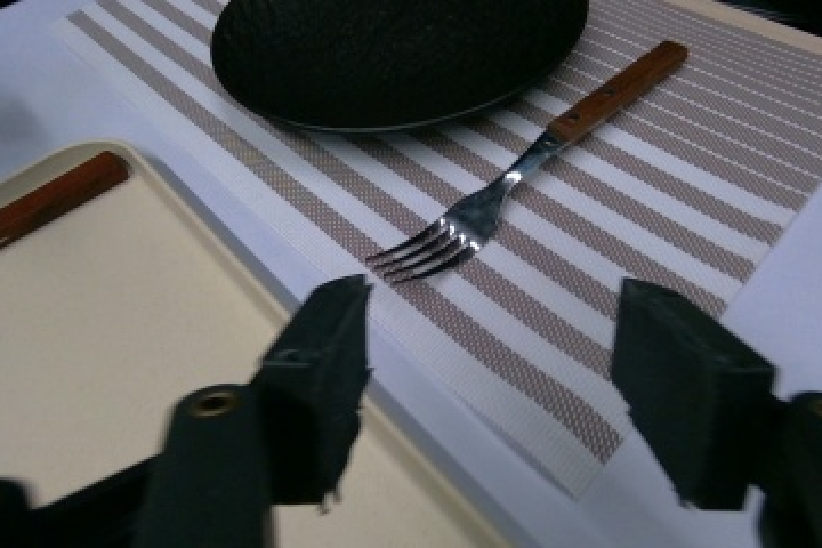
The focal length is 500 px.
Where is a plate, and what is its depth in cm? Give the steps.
Position in the image: (393, 53)
Endpoints: (213, 66), (558, 66)
Size in the image = 558 − 213 = 345 px
True size ≈ 17.8 cm
Distance from the camera = focal length × true size ÷ size in the image = 500 × 17.8 ÷ 345 = 25.8 cm
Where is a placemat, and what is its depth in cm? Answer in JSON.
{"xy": [665, 181], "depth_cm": 22.3}
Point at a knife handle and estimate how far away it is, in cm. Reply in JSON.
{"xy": [37, 206], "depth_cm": 23.3}
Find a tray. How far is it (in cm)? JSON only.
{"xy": [106, 332], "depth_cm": 20.2}
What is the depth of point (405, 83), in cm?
26.1
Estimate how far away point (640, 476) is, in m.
0.158
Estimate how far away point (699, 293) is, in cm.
19.1
